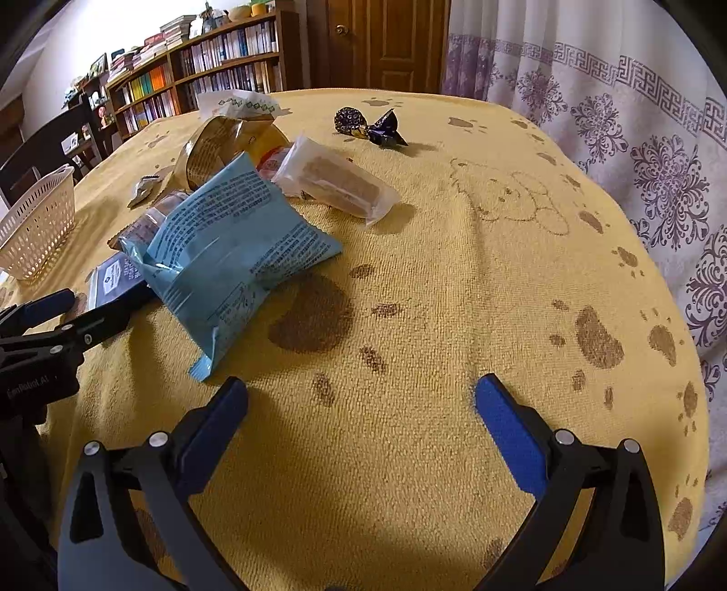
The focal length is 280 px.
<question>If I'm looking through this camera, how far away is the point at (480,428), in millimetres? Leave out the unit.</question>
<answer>99</answer>
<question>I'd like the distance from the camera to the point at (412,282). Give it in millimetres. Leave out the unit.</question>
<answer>143</answer>
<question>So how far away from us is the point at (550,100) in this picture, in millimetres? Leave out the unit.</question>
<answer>360</answer>
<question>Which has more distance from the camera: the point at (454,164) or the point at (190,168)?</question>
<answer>point at (454,164)</answer>
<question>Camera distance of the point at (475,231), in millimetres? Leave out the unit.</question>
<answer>167</answer>
